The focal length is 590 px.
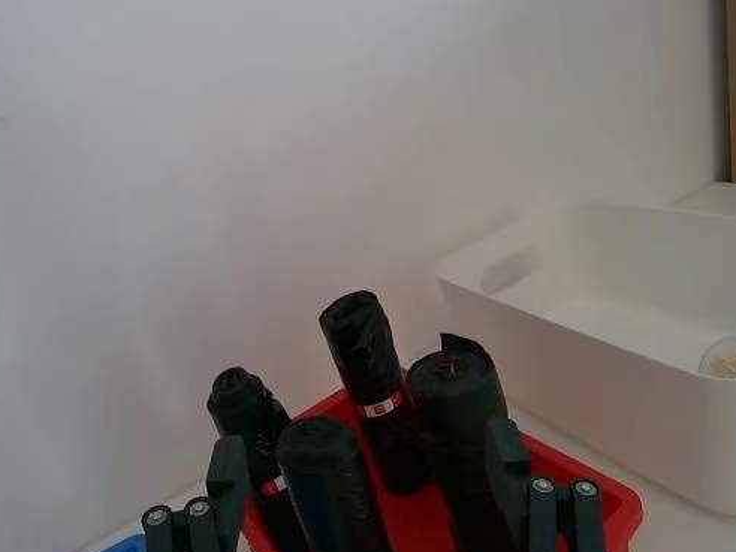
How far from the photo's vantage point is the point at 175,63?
458 millimetres

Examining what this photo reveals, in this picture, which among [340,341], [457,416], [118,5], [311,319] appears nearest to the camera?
[457,416]

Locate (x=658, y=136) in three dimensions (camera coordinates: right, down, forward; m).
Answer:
(0.385, -0.185, 0.787)

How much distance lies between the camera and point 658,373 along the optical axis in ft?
1.16

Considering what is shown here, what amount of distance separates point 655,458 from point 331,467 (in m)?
0.24

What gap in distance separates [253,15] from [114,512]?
443 mm

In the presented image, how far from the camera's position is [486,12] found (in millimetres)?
603

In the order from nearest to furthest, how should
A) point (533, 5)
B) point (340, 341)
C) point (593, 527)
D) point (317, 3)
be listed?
point (593, 527) → point (340, 341) → point (317, 3) → point (533, 5)

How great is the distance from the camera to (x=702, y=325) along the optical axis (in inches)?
21.31

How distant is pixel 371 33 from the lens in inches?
21.29

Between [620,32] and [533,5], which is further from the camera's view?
[620,32]

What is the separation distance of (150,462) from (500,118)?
1.610 feet

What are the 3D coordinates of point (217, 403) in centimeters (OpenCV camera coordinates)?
(-9.1, 7.7, 35.5)

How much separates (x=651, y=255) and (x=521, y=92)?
0.23 m

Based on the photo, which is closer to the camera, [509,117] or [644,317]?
[644,317]

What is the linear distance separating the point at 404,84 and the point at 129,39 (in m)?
0.26

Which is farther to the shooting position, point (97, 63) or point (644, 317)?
point (644, 317)

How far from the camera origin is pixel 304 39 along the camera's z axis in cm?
50.9

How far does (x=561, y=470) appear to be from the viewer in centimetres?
35.8

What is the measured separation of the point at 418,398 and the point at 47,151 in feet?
1.08

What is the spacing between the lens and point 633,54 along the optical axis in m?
0.73

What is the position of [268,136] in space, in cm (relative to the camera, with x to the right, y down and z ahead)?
(-8.8, -12.2, 51.0)

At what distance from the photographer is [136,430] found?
1.653 ft
